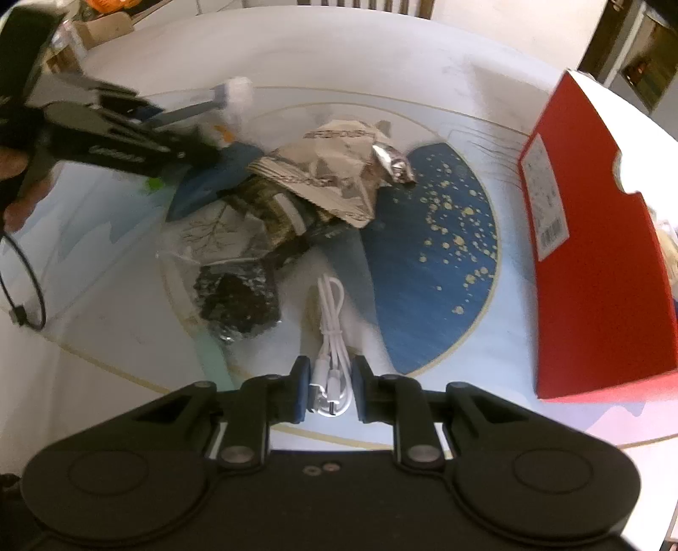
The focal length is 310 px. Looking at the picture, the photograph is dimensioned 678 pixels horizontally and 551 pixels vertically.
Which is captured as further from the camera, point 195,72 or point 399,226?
point 195,72

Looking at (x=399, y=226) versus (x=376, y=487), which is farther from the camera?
(x=399, y=226)

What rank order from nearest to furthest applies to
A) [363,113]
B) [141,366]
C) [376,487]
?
[376,487], [141,366], [363,113]

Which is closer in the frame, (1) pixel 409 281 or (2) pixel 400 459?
(2) pixel 400 459

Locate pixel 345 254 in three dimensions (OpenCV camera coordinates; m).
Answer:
(0.007, -0.023, 0.191)

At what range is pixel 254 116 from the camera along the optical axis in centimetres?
24.6

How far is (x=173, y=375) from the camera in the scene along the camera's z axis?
0.544 ft

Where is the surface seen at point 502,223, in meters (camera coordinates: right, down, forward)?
(0.123, -0.049, 0.197)

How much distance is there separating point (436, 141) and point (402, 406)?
226 mm

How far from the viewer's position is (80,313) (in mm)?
181

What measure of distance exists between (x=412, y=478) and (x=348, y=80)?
1.087ft

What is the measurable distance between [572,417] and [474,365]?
8.7cm

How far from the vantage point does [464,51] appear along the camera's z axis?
297 millimetres

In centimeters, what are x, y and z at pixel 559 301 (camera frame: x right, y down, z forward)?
(13.7, 0.6, 15.1)

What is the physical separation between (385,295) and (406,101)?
19.8cm

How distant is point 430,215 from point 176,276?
0.177m

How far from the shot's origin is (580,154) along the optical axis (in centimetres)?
12.4

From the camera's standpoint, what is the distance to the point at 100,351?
6.71 inches

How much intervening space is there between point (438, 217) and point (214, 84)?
0.293 metres

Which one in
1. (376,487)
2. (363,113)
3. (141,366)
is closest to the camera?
(376,487)

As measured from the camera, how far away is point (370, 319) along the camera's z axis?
0.176 metres

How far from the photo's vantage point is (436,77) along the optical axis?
0.266 meters

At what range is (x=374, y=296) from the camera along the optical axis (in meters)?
0.181
